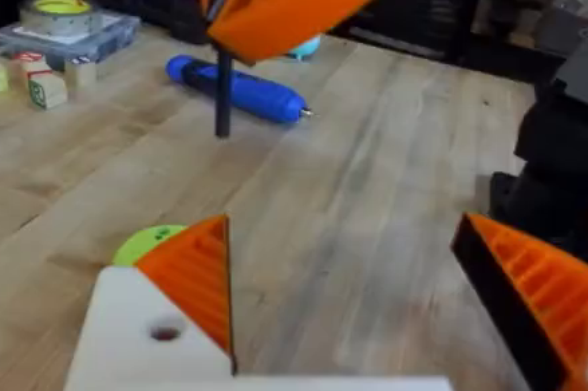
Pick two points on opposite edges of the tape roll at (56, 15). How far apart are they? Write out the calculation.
Real size ≈ 9.8 cm
Opposite edges: (20, 15), (93, 15)
Size in pixels = 93 - 20 = 73 px
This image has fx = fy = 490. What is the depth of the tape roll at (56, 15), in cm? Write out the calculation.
Distance = focal length · real size / size in pixels = 490 · 9.8 / 73 = 65.8 cm
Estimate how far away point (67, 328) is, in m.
0.336
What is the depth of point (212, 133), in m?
0.584
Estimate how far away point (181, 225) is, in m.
0.438
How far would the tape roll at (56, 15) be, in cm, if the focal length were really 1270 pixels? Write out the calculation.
Distance = focal length · real size / size in pixels = 1270 · 9.8 / 73 = 170.5 cm
